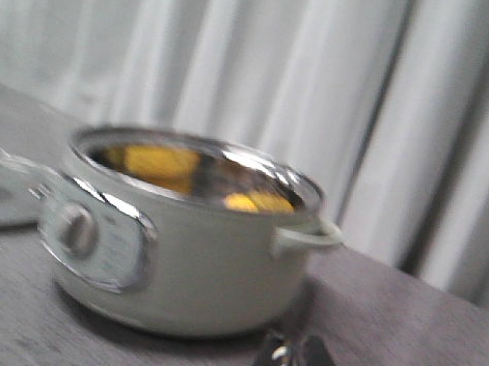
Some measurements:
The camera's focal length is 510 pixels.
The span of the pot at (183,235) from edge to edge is two hundred twenty-five millimetres.
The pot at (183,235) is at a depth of three hundred eighty-one millimetres.
